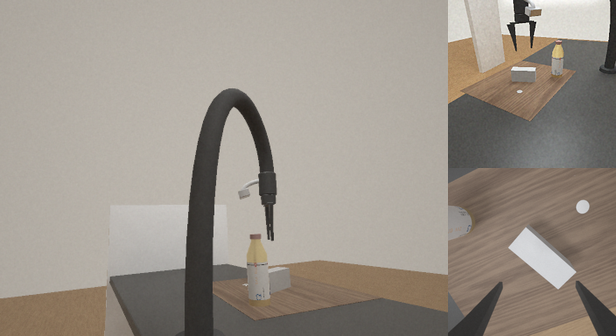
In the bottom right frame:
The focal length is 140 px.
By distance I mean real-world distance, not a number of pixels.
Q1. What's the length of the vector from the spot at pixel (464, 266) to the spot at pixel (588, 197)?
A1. ~28 cm

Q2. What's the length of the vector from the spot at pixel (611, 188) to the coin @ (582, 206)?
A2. ~6 cm

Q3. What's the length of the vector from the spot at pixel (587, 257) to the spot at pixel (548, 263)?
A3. ~10 cm

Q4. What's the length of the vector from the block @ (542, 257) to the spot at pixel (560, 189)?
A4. ~13 cm

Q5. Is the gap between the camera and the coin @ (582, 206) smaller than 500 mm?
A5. yes

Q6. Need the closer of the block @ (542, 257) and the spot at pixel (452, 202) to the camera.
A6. The block @ (542, 257) is in front.

